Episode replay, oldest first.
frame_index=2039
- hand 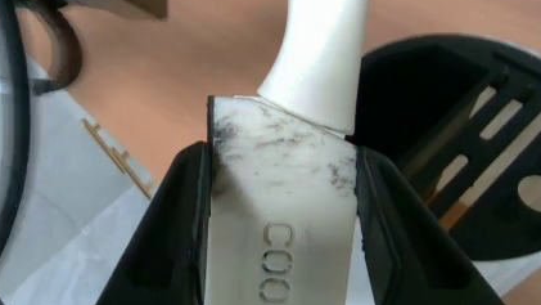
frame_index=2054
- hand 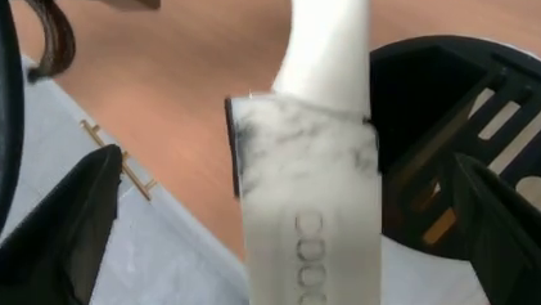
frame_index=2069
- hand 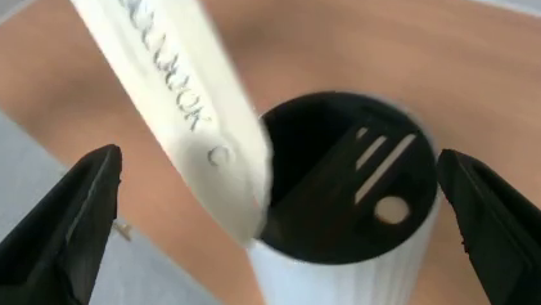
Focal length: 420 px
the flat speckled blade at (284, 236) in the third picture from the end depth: 123 millimetres
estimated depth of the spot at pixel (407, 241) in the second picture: 198 millimetres
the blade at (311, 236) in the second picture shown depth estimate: 124 millimetres
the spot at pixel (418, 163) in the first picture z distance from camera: 219 millimetres
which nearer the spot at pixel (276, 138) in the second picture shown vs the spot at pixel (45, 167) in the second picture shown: the spot at pixel (276, 138) in the second picture shown
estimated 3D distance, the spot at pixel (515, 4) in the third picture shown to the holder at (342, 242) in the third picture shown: 597 millimetres
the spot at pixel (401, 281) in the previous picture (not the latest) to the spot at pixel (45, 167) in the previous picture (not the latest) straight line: 1135 millimetres
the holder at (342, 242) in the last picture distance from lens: 260 millimetres
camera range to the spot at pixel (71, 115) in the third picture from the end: 1100 millimetres
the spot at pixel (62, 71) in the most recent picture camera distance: 757 millimetres
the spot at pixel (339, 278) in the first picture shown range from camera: 127 millimetres
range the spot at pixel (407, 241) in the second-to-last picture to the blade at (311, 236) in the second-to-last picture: 92 millimetres
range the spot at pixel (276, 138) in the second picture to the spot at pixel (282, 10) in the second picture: 530 millimetres
